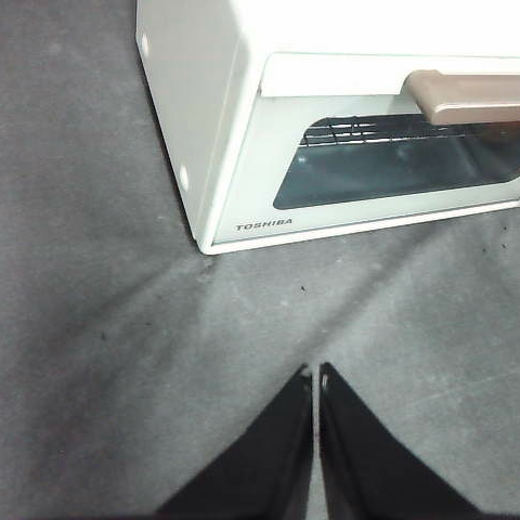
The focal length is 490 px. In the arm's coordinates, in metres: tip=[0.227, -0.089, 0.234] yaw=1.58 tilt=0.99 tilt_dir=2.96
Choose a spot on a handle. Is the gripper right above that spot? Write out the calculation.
Handle: at (450, 98)
Where the gripper would land: (217, 507)
Gap right in the picture ≈ 0.066 m
Gap up in the picture ≈ 0.148 m
Picture right, in the arm's axes = (cos(yaw), sin(yaw)) = (cos(1.58), sin(1.58)) = (-0.009, 1.000)
Picture up, in the arm's axes = (-sin(yaw), cos(yaw)) = (-1.000, -0.009)
Move = gap right × picture right + gap up × picture up = 0.066 × (-0.009, 1.000) + 0.148 × (-1.000, -0.009) = (-0.149, 0.065) m
Goal = tip + move = (0.227, -0.089) + (-0.149, 0.065) = (0.078, -0.024) m
Length of the move = √((-0.149)² + 0.065²) = 0.163 m
Lined up (within 0.02 m)? 0.163 ≥ 0.02, so no
